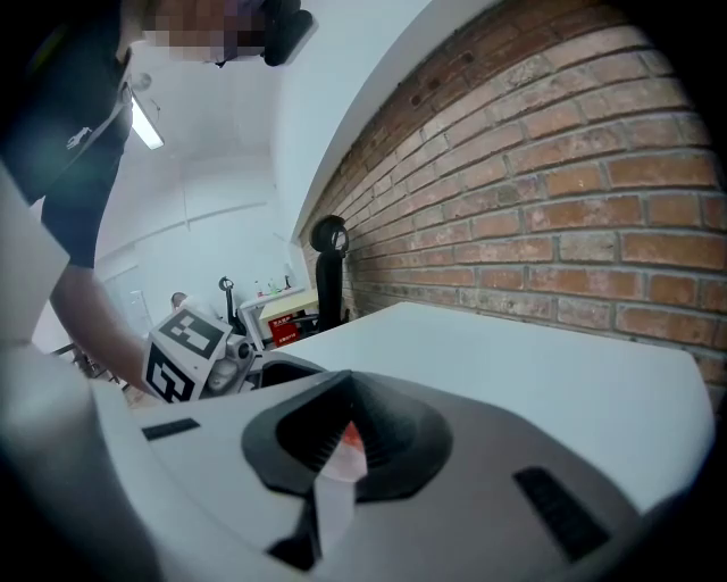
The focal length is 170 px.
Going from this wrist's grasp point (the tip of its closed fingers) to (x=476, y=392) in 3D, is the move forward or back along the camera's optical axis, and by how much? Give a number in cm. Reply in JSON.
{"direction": "forward", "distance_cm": 8.3}

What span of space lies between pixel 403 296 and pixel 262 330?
1944 mm

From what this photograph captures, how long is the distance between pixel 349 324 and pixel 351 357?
0.190 metres

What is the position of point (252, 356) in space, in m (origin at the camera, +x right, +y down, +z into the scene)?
(-0.125, 0.079, 0.177)

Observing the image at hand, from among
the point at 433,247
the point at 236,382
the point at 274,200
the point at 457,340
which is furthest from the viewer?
the point at 274,200

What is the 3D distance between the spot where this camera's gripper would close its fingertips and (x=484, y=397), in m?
0.209

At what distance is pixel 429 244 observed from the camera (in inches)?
18.78

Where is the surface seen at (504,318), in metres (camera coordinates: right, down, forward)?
(0.342, 0.068, 0.328)

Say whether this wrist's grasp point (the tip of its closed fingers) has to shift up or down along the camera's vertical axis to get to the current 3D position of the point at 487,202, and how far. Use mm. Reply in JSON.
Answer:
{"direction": "up", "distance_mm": 241}

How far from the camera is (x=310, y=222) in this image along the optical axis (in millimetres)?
1486

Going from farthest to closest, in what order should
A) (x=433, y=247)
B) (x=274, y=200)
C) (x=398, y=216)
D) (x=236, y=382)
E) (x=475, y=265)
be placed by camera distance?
(x=274, y=200) > (x=398, y=216) > (x=433, y=247) > (x=475, y=265) > (x=236, y=382)

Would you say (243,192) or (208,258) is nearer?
(208,258)

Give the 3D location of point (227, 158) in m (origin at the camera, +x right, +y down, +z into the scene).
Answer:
(-1.884, -1.886, 1.739)

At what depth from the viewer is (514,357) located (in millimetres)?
218

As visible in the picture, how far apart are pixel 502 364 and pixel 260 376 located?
1.137 feet

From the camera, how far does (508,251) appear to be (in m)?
0.291

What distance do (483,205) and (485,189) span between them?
3.5 centimetres

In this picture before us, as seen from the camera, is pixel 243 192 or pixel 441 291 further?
pixel 243 192

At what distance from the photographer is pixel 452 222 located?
1.285ft

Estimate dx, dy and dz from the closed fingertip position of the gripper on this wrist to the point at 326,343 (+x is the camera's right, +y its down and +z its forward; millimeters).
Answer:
(-82, 96, 348)

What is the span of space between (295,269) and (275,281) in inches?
12.21

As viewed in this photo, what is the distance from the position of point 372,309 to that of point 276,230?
6.383 ft

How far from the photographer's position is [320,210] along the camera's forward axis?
1188 mm

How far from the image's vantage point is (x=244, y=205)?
75.41 inches

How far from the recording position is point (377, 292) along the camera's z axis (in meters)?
0.815

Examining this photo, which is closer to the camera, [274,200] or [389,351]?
[389,351]

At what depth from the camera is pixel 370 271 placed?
0.816 m
